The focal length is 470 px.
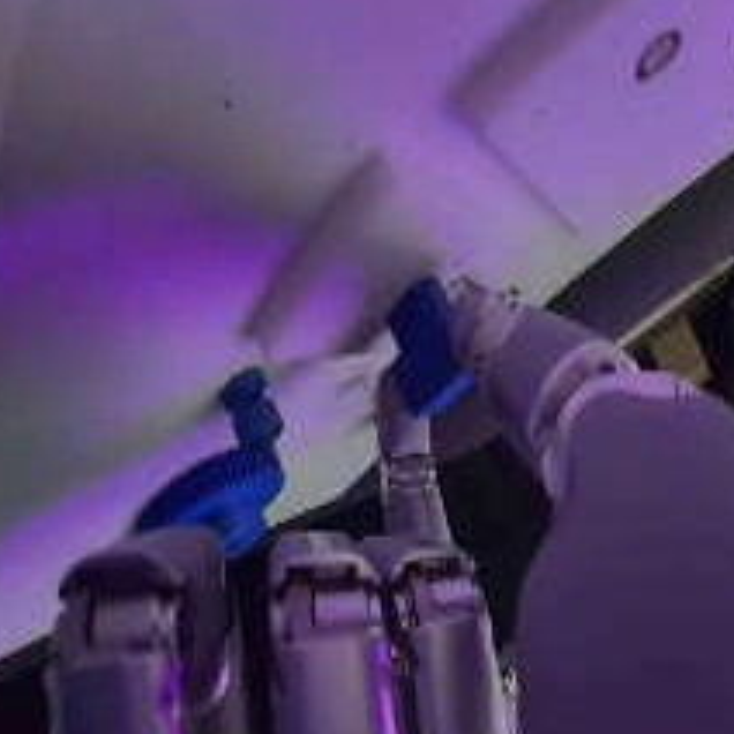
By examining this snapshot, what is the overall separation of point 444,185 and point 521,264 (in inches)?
2.75

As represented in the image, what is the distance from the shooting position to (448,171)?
10.3 centimetres

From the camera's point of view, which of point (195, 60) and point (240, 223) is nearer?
point (195, 60)

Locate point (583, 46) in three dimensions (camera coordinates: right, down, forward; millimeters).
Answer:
(38, -52, 79)

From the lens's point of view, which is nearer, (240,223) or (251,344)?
(240,223)

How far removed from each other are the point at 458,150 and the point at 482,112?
0.01 m

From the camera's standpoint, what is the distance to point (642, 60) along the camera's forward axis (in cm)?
8.7

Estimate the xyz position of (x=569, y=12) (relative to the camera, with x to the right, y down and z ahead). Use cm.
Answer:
(3.3, -5.5, 7.4)

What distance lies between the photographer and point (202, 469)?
0.523ft

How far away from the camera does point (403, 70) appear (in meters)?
0.08

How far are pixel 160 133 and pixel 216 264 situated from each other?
0.03 m

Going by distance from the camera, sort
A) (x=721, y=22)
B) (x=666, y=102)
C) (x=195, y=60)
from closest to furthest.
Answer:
1. (x=195, y=60)
2. (x=721, y=22)
3. (x=666, y=102)

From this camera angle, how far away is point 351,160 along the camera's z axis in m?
0.09

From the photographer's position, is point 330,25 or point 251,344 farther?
point 251,344

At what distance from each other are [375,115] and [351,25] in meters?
0.02

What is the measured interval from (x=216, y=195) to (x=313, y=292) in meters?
0.03

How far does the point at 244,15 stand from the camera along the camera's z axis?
5.8 cm

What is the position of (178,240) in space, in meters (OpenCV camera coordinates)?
(-0.034, -0.018, 0.083)

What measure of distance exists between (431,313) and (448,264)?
22 millimetres

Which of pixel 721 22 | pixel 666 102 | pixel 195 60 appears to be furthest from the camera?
pixel 666 102

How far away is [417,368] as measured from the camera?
125mm

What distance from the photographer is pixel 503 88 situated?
8.5cm

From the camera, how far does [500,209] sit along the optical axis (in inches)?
5.01
